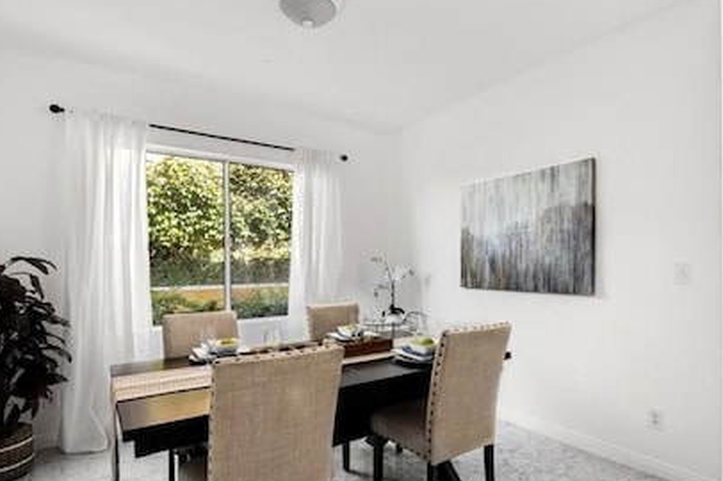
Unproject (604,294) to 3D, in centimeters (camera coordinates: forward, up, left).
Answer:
(265, -36, -159)

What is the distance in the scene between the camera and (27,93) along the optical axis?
3.23 meters

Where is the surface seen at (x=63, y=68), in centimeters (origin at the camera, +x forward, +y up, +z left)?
(334, 118, 205)

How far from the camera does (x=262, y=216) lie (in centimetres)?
413

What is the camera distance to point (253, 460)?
143 centimetres

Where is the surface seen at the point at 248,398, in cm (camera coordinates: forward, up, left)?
(138, -51, 35)

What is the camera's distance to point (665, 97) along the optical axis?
237 centimetres

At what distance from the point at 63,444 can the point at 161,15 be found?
2.82m

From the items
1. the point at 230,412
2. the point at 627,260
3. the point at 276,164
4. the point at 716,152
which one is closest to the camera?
the point at 230,412

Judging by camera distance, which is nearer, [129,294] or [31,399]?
[31,399]

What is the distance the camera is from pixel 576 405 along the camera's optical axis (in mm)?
2761

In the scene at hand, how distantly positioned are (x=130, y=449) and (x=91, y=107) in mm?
2445

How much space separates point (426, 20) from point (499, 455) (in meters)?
2.76

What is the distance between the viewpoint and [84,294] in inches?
124

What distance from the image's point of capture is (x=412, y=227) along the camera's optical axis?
4.52m

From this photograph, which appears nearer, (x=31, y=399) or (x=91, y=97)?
(x=31, y=399)

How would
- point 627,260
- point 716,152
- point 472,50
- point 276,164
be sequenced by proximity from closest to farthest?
point 716,152, point 627,260, point 472,50, point 276,164

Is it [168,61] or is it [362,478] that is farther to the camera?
[168,61]

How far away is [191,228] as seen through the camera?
3.80 meters

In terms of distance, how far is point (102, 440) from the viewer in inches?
120

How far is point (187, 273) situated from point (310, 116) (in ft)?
6.03

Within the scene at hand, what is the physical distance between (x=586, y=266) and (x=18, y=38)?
12.8 ft

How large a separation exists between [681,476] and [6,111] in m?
4.76
